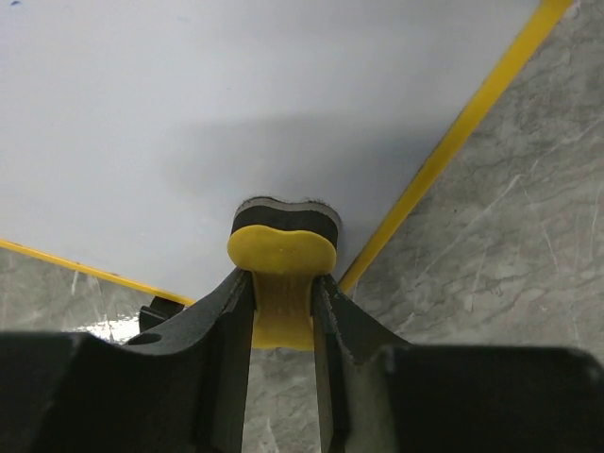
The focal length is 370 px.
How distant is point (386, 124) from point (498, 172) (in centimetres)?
14.5

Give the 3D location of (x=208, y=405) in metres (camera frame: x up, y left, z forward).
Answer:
(-0.033, 0.017, 0.068)

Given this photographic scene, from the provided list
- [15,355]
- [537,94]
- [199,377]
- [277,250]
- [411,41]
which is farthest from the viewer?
[537,94]

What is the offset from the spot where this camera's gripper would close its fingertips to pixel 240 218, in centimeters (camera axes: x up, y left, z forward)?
(2.1, 1.5, -2.0)

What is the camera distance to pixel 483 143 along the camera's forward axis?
21.8cm

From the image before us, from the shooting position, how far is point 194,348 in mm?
65

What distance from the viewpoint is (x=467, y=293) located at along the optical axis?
228 mm

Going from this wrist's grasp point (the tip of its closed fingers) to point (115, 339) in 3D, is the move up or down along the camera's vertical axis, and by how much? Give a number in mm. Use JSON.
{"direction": "down", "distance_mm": 45}

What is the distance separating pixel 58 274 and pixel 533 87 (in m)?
0.294

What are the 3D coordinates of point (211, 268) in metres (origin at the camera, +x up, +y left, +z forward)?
(-0.018, 0.041, 0.171)

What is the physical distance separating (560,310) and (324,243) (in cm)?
20.0

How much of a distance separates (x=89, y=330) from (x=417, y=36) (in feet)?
0.709

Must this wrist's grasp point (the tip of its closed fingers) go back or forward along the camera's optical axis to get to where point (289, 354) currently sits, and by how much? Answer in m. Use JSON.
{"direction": "forward", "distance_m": 0.071}

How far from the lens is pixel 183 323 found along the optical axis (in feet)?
0.283

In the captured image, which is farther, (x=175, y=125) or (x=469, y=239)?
(x=469, y=239)

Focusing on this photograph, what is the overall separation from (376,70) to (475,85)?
27 millimetres

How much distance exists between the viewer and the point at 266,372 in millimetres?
221

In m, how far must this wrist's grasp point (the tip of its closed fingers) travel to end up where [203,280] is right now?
0.050

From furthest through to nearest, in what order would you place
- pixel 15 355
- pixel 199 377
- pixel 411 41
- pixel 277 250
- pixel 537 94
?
pixel 537 94, pixel 277 250, pixel 411 41, pixel 199 377, pixel 15 355

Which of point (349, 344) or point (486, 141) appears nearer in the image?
point (349, 344)

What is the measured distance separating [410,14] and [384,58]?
12mm

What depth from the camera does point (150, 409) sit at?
5.0 centimetres

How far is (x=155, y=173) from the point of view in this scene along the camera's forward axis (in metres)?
0.142

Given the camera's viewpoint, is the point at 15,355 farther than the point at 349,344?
No

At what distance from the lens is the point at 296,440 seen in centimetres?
22.7

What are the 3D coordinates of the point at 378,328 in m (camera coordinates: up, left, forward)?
(-0.023, -0.018, 0.086)

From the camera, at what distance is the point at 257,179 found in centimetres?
13.4
